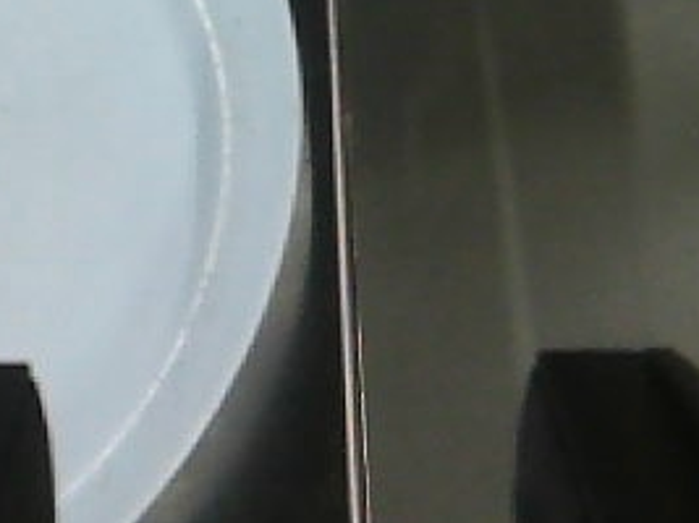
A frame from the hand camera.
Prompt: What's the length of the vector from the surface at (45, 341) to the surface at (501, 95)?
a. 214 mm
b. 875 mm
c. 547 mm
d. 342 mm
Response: b.

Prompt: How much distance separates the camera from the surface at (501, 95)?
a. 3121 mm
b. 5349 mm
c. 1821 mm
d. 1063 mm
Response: d.

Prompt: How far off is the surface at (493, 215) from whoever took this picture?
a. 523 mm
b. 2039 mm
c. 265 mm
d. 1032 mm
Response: d.

